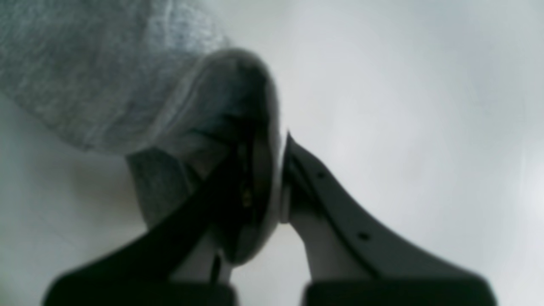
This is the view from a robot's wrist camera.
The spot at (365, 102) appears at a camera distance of 5.9in.
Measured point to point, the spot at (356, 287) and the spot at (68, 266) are 6.0in apart.
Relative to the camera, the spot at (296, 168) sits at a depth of 3.5in.
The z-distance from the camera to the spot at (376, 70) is 5.8in.
